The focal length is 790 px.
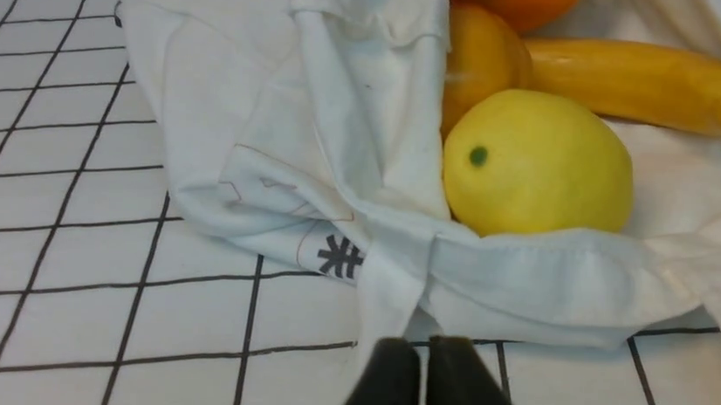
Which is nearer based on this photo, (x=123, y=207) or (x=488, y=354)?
(x=488, y=354)

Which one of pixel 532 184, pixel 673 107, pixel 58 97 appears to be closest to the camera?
pixel 532 184

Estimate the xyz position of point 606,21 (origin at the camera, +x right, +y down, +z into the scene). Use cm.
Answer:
(11.9, -8.8, 37.5)

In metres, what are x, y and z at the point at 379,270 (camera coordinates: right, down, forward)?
(0.007, 0.024, 0.274)

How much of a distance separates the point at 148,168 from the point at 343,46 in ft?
0.50

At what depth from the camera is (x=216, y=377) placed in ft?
0.97

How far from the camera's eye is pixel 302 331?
306 millimetres

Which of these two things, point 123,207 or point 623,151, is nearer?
point 623,151

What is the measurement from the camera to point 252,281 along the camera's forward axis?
1.079 feet

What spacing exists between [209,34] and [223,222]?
0.281 ft

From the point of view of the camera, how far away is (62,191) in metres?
0.39

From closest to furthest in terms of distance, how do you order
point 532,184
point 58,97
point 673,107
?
1. point 532,184
2. point 673,107
3. point 58,97

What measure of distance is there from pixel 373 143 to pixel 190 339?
10.6cm

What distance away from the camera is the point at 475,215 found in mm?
274

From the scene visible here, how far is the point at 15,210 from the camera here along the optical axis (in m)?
0.38

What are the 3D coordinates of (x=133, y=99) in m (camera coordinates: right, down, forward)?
(-0.125, -0.057, 0.444)

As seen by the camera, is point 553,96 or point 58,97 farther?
point 58,97

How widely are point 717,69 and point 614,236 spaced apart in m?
0.10

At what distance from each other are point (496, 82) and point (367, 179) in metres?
0.07

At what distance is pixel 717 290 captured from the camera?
26.9 centimetres

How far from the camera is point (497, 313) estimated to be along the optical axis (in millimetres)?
273

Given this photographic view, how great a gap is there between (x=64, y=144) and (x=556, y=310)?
0.902ft

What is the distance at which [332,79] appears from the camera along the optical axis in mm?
278
